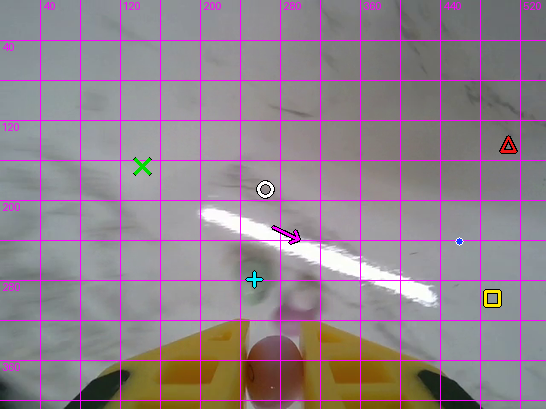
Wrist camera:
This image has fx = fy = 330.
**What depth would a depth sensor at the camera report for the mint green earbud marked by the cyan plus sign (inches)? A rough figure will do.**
Depth: 6 inches.

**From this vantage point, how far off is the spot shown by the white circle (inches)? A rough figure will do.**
Close to 6 inches.

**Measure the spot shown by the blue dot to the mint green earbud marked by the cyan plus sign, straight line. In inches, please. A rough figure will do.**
The distance is about 3 inches.

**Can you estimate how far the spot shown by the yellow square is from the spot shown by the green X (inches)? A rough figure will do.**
Somewhere around 7 inches.

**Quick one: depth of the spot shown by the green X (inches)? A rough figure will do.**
Close to 7 inches.

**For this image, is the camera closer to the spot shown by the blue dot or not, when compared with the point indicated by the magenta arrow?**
yes

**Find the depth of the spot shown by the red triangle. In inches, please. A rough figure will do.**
It's roughly 4 inches from the lens.

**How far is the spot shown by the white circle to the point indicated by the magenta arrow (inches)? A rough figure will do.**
Close to 1 inch.

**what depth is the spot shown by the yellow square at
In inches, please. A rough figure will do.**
It's about 5 inches away.

